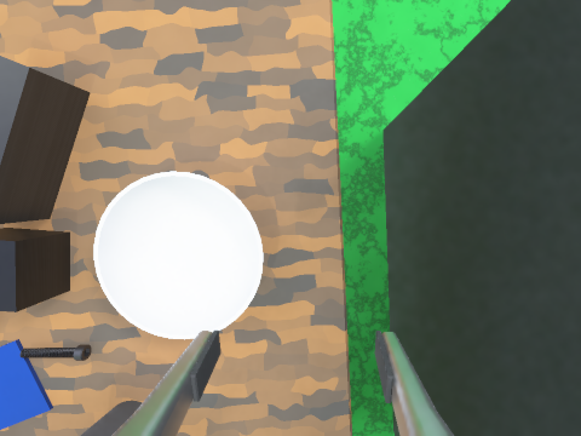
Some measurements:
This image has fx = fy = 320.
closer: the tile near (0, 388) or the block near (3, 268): The block
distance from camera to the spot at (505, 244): 38.0 centimeters
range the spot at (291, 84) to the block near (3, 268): 24.0 centimeters
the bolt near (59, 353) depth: 28.2 centimeters
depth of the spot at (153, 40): 26.0 centimeters
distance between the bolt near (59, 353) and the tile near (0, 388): 6.8 centimeters
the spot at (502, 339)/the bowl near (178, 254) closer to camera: The bowl near (178, 254)
